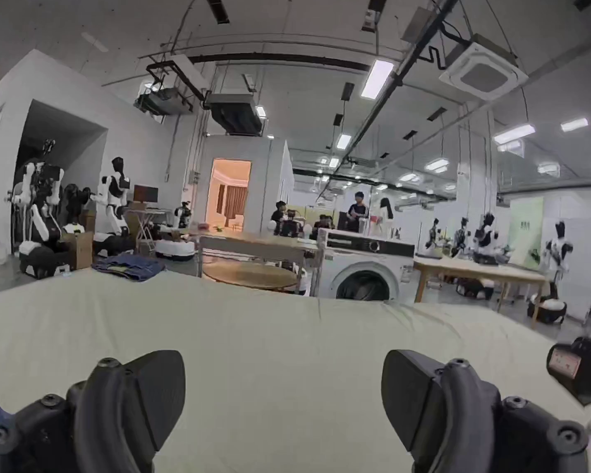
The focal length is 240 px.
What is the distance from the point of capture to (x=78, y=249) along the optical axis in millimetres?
1978

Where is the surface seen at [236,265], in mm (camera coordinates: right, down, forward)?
(-507, 247, 1985)

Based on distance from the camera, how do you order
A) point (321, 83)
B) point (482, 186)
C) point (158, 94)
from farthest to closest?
point (321, 83) > point (482, 186) > point (158, 94)

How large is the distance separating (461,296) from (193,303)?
444.2 centimetres

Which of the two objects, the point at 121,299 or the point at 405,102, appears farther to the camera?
the point at 405,102

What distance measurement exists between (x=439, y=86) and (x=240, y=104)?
534.0 cm

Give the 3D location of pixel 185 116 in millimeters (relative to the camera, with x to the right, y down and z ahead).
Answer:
(-2895, -3258, 5378)

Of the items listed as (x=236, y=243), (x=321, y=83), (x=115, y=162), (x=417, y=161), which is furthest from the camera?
(x=417, y=161)

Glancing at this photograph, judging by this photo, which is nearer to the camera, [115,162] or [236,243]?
[236,243]

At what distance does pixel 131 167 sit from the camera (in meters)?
4.338

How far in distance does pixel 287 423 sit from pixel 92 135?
5718 mm

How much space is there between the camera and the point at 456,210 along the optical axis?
19.277 ft

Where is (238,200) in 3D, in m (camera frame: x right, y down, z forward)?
(-1.723, -1.107, 6.906)

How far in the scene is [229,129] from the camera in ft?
18.807

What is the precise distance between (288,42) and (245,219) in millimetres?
4477

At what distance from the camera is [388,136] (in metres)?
8.697

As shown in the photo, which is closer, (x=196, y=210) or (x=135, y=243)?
(x=135, y=243)

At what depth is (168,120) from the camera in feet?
17.465

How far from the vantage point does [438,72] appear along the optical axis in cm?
433.1

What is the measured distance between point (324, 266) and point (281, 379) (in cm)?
99.9

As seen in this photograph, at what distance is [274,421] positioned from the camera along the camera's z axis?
0.931ft

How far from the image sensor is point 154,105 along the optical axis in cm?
454.2

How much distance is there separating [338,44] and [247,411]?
5033 mm
